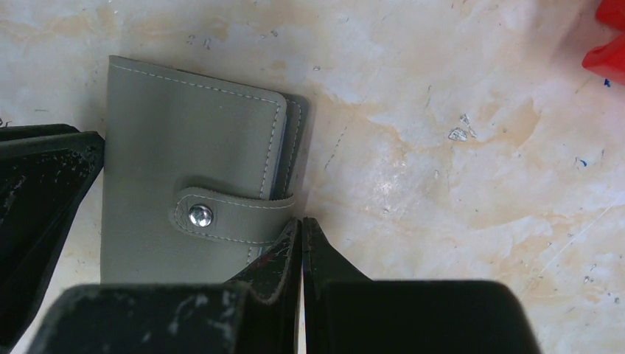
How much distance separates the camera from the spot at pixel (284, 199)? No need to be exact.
5in
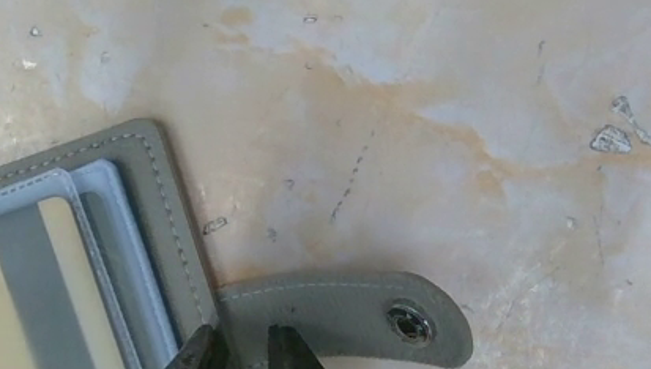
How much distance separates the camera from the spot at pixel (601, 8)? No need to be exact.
6in
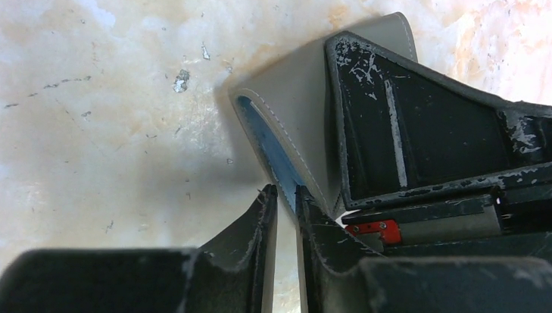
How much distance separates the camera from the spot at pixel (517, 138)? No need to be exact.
4in
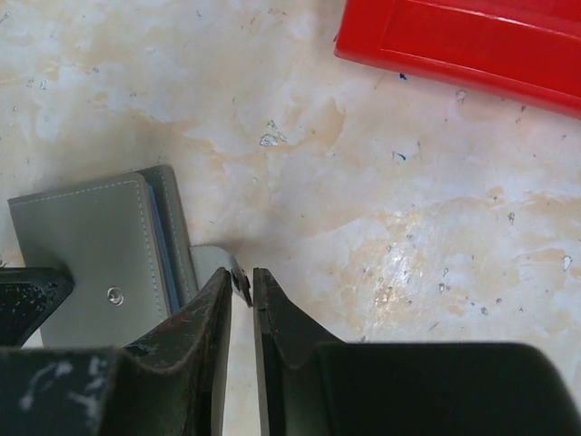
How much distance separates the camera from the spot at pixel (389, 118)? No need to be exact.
7in
